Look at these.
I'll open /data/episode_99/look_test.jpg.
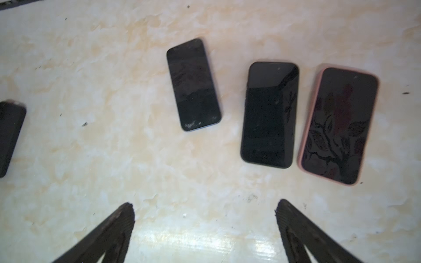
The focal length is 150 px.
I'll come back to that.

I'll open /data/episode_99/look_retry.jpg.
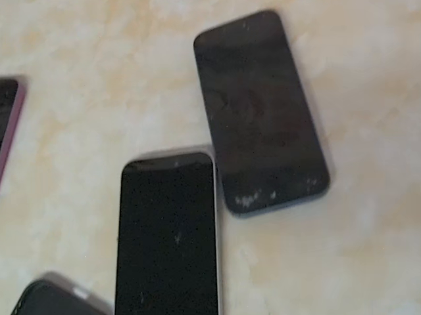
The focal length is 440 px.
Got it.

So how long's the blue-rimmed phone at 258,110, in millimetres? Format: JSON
{"estimate_mm": 145}
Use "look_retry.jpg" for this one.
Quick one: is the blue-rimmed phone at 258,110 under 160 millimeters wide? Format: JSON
{"estimate": true}
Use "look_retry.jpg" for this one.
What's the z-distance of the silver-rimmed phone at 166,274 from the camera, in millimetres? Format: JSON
{"estimate_mm": 287}
